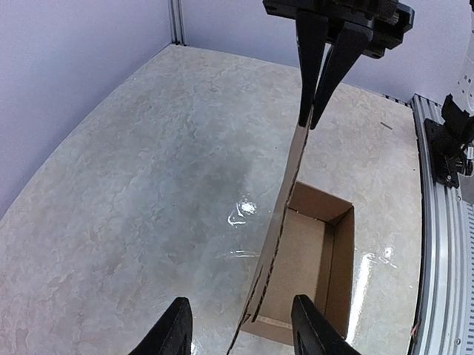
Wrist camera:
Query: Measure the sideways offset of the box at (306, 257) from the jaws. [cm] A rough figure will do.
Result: 9 centimeters right
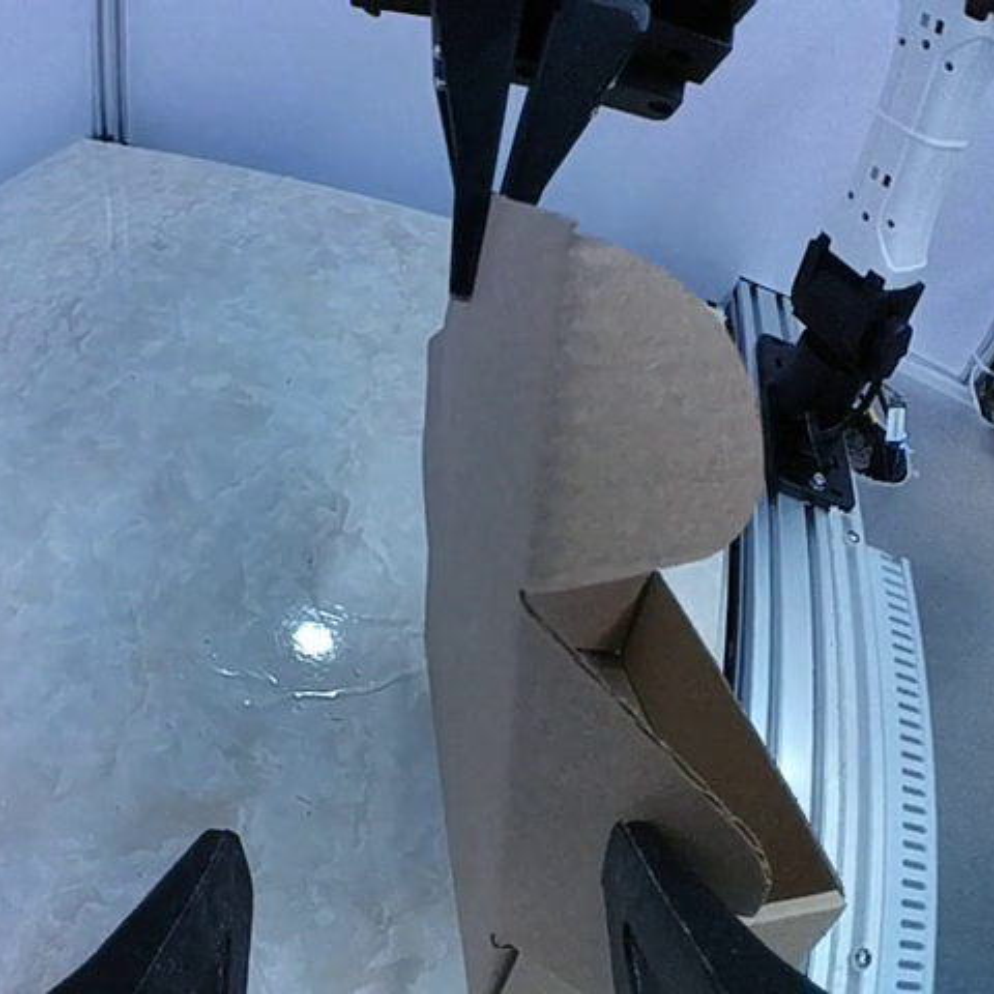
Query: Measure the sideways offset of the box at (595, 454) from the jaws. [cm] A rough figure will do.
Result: 2 centimeters right
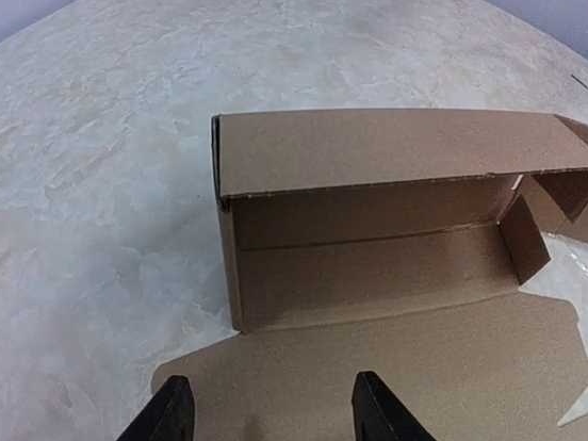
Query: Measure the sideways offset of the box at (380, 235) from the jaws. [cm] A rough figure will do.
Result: 7 centimeters right
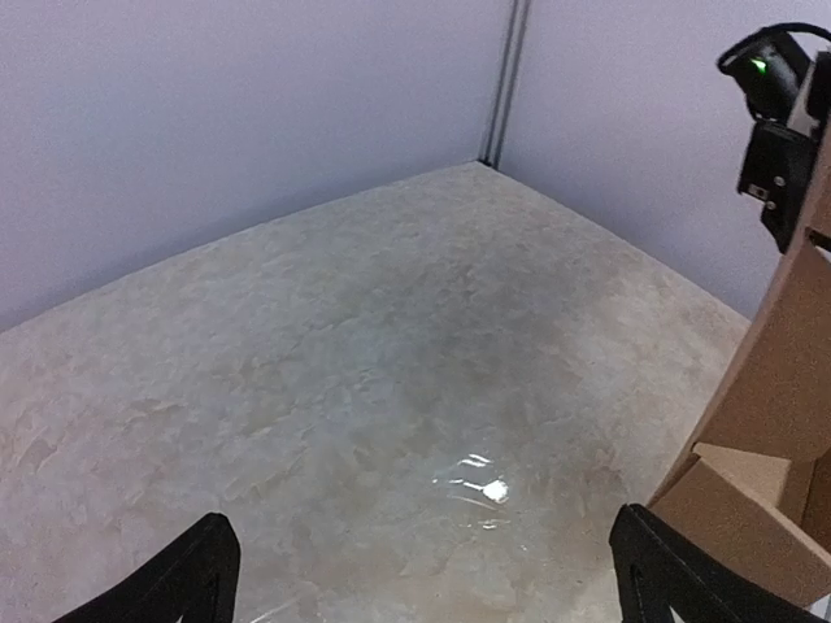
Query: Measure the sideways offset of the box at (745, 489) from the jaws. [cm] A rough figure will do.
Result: 12 centimeters right
